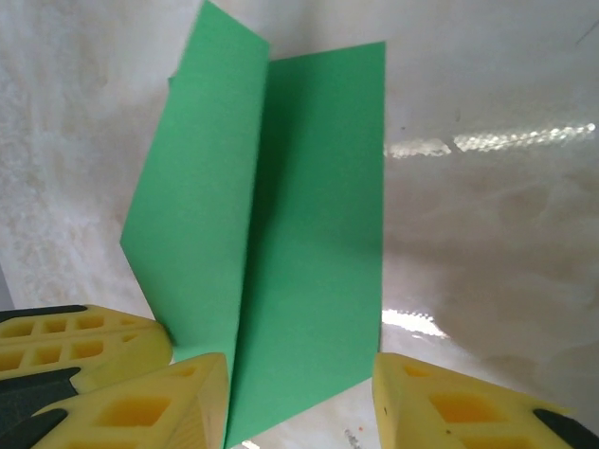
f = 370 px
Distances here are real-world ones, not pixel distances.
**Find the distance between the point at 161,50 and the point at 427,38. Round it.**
4 inches

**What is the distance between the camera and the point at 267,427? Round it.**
6 inches

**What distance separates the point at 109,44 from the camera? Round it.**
7 inches

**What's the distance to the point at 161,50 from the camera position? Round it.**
6 inches

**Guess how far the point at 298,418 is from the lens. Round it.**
6 inches

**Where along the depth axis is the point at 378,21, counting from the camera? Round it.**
4 inches

